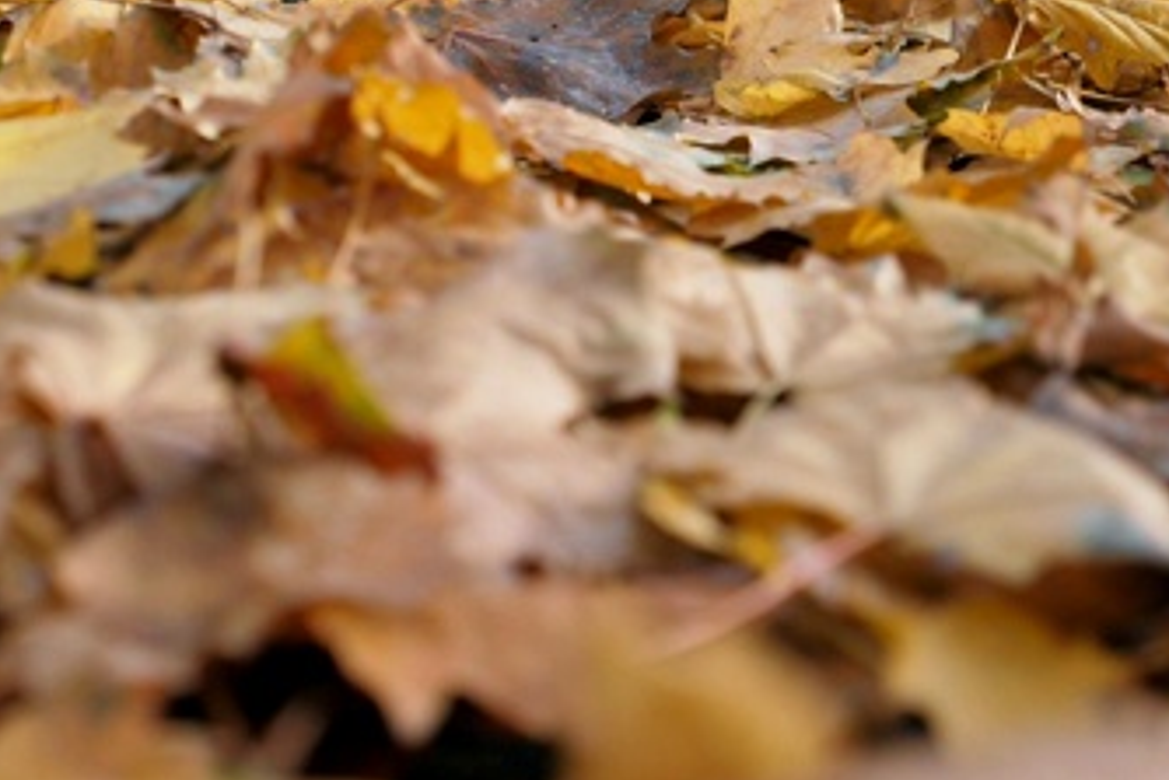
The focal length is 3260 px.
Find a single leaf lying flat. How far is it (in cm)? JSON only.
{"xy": [967, 487], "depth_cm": 77.5}
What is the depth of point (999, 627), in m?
0.740
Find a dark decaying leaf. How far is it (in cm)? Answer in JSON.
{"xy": [572, 43], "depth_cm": 109.5}
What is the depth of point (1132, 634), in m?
0.762
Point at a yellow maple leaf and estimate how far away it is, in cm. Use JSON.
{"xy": [1125, 12], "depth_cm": 112.4}
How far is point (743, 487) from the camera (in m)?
0.787
